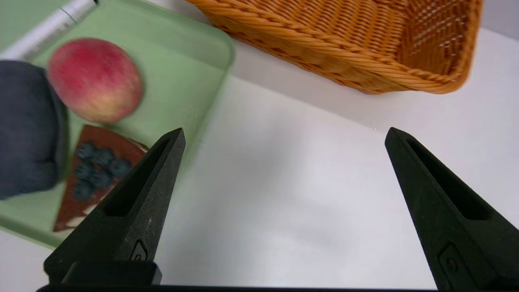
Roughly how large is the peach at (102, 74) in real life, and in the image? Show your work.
Real span ~ 6.7 cm
Edges: (64, 103), (128, 55)
Apparent span = sqrt((128 - 64)**2 + (103 - 55)**2) = 80 px
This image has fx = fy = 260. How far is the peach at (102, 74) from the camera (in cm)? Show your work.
Distance from the camera = focal length * real span / apparent span = 260 * 6.7 / 80 = 21.8 cm
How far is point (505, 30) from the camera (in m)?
0.358
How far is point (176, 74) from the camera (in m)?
0.291
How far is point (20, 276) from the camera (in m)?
0.229
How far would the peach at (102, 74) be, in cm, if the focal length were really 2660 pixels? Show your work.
Distance from the camera = focal length * real span / apparent span = 2660 * 6.7 / 80 = 222.8 cm
